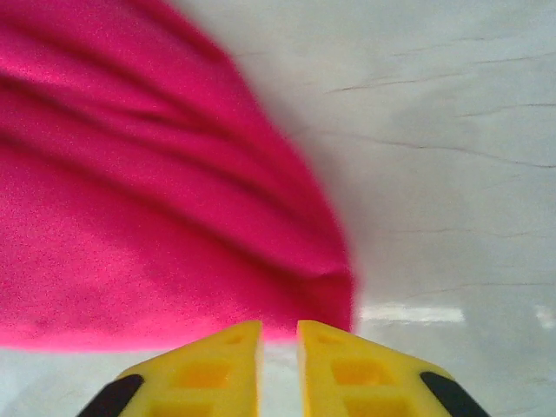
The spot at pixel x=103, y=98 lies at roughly 14.5 cm from the camera.
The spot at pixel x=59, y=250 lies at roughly 16.6 cm from the camera.
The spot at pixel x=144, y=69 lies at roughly 13.9 cm from the camera.
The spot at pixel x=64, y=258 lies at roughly 16.6 cm from the camera.
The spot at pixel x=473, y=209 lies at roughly 12.7 cm from the camera.
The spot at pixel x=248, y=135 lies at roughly 13.8 cm from the camera.
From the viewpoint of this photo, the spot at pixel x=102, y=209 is 15.5 cm away.
